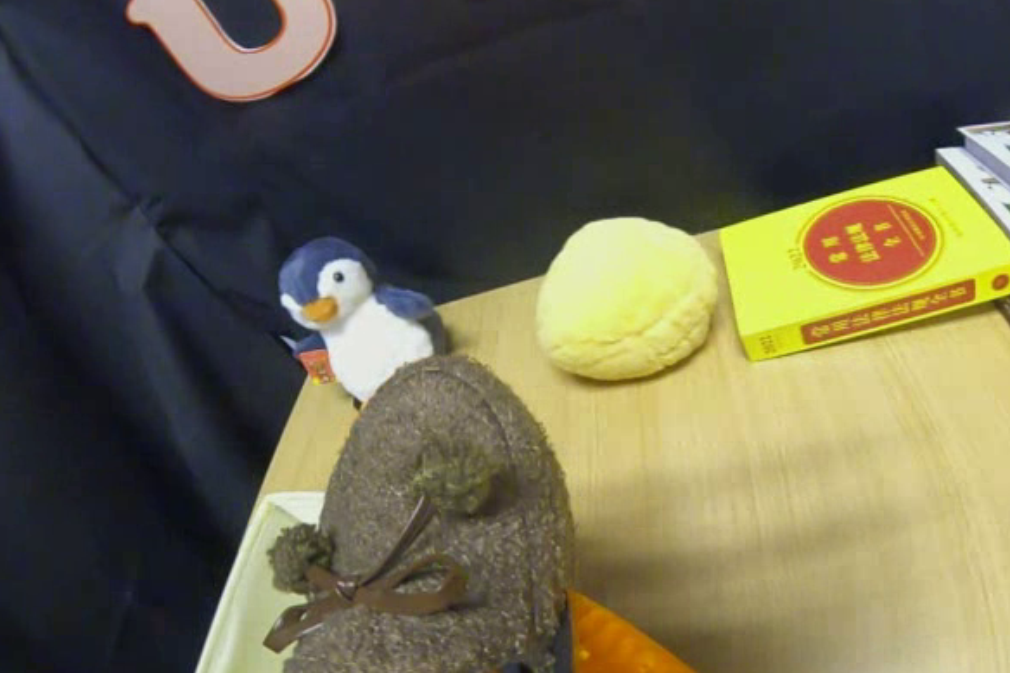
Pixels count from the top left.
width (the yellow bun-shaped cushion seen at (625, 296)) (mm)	157
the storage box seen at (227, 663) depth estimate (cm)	27.6
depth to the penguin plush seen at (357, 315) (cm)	57.1
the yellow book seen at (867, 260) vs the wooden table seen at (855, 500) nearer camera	wooden table
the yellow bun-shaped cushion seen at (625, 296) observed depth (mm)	467
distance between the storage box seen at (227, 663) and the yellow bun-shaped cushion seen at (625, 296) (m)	0.438
